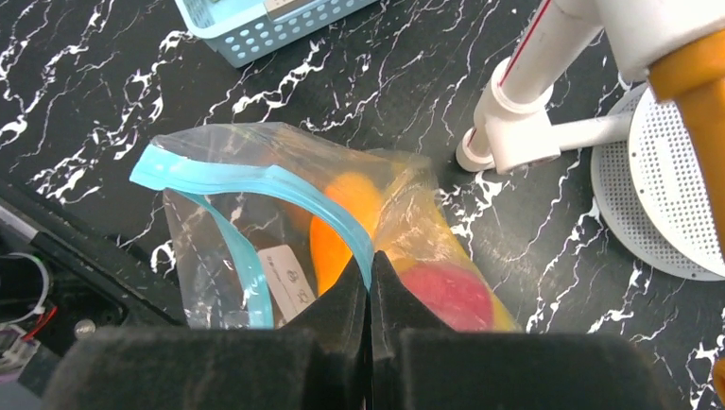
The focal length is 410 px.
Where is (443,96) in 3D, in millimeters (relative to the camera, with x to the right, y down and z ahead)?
(81, -107, 404)

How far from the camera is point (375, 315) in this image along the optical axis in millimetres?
89

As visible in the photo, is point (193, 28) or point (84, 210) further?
point (84, 210)

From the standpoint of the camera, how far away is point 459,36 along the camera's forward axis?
41.1cm

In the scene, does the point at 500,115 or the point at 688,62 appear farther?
the point at 500,115

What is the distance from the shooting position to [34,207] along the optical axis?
422mm

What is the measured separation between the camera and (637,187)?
0.315m

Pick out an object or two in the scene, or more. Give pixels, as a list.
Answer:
- zipper (218,175)

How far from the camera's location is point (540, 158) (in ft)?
0.756

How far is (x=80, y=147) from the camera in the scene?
426mm

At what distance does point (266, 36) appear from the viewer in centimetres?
38.4

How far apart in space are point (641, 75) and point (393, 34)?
0.340 metres

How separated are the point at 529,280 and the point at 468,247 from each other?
64 millimetres

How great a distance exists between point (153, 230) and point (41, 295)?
11.3 cm

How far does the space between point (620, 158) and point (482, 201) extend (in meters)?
0.136

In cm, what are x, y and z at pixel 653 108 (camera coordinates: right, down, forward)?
(23.6, -7.9, 32.3)

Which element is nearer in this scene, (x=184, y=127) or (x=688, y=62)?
(x=688, y=62)

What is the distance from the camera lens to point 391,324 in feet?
0.272
